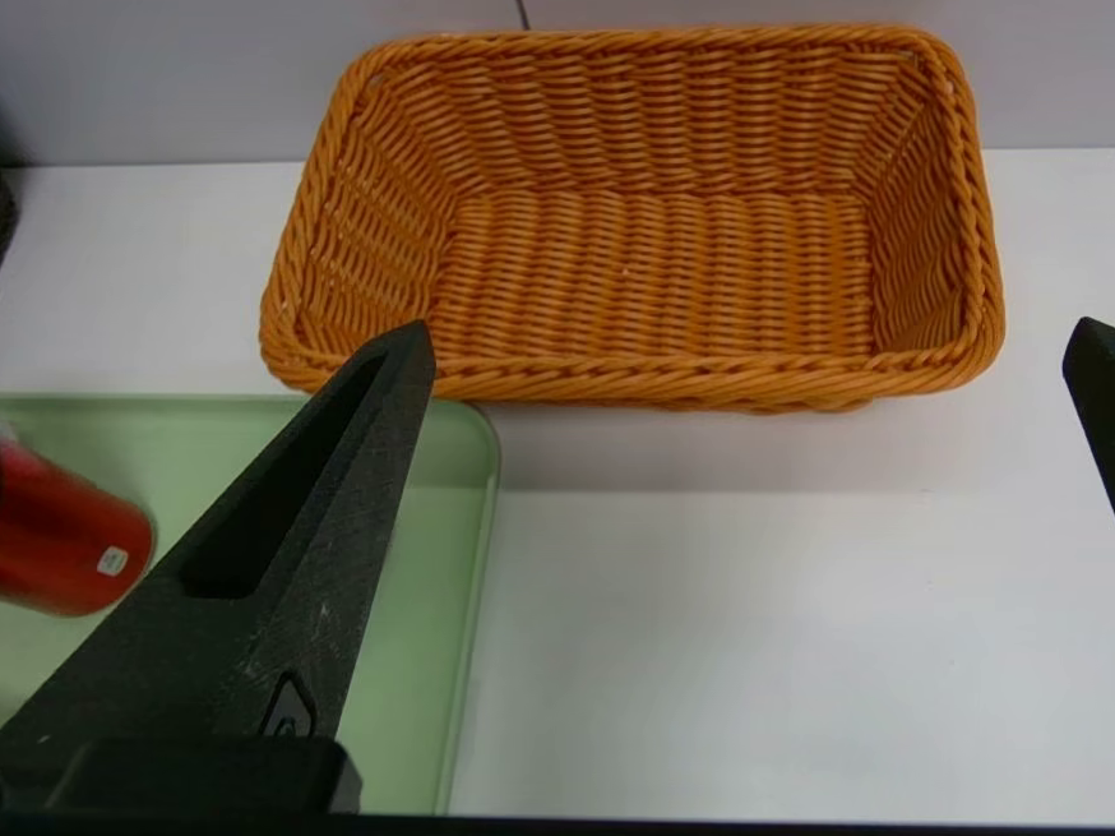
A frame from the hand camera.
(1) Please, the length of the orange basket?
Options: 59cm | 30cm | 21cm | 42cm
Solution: 30cm
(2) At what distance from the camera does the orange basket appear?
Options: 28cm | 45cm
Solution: 45cm
